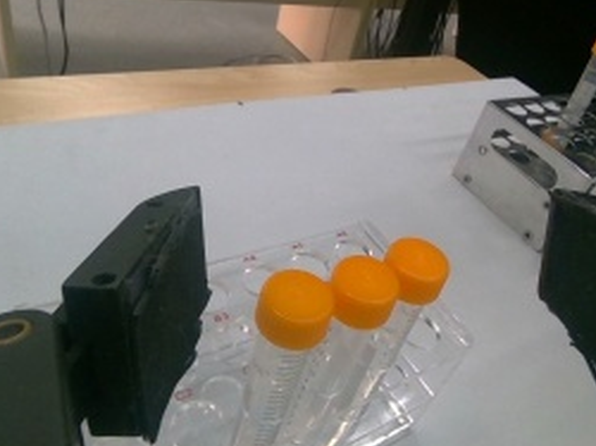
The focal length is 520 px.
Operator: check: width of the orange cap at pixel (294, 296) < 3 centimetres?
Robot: Yes.
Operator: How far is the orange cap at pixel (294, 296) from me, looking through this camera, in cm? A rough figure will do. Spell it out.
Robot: Fourteen centimetres.
